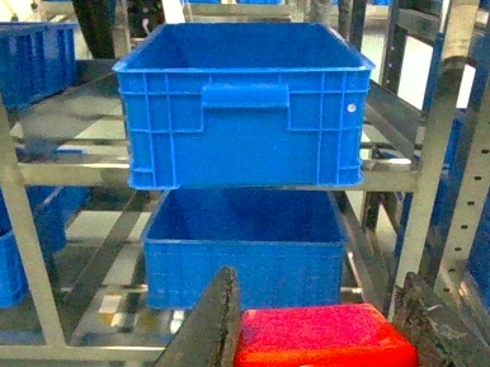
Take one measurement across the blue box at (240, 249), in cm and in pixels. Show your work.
True size ≈ 41.0 cm
Edge pixels: (144, 249), (344, 249)
Apparent size = 344 - 144 = 200 px
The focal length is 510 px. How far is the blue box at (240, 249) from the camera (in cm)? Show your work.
Distance from the camera = focal length × true size / apparent size = 510 × 41.0 / 200 = 104.5 cm
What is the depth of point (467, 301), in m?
1.029
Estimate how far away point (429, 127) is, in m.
0.756
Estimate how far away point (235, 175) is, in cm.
68.2
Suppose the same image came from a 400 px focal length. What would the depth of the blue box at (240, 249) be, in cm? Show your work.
Distance from the camera = focal length × true size / apparent size = 400 × 41.0 / 200 = 82.0 cm
